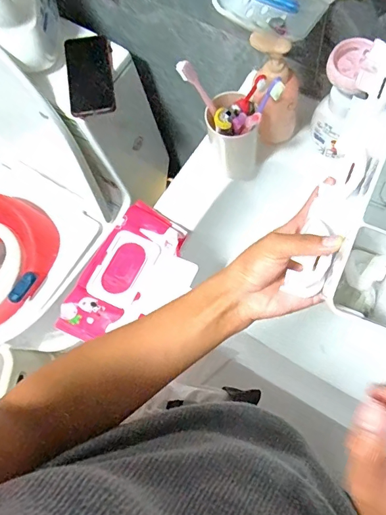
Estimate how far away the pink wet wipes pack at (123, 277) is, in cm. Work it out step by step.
Edge pixels: (164, 216), (73, 337)
True size ≈ 19.8 cm
Size in pixels = √((164 - 73)² + (337 - 216)²) = 151 px
Focal length ≈ 410 px
Depth = focal length · true size / size in pixels = 410 · 19.8 / 151 = 53.8 cm
